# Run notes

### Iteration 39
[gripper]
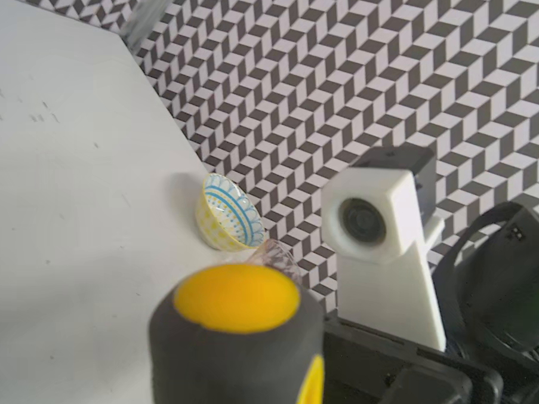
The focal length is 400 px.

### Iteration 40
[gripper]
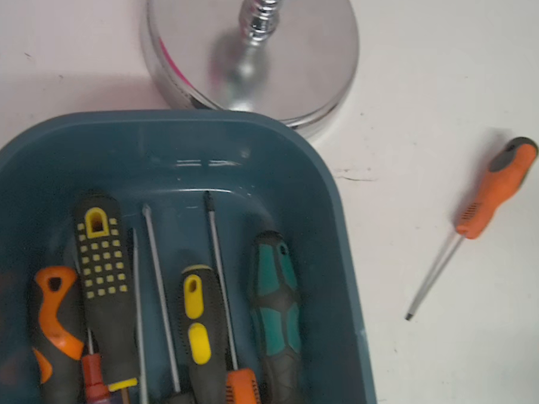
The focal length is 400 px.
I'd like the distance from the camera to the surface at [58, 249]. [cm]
roughly 21.2cm

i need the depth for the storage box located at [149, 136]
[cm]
roughly 19.4cm

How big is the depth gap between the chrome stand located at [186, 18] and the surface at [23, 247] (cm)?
roughly 7.4cm

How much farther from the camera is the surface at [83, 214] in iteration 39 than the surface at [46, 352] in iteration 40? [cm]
23.2cm

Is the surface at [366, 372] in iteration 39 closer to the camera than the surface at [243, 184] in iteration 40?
yep

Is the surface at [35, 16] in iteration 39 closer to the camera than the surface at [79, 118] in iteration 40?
nope

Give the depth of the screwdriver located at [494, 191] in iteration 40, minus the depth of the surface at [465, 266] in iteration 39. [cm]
6.9cm

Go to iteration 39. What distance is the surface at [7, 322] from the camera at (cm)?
roughly 28.1cm

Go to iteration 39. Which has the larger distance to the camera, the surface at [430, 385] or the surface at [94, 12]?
the surface at [94, 12]

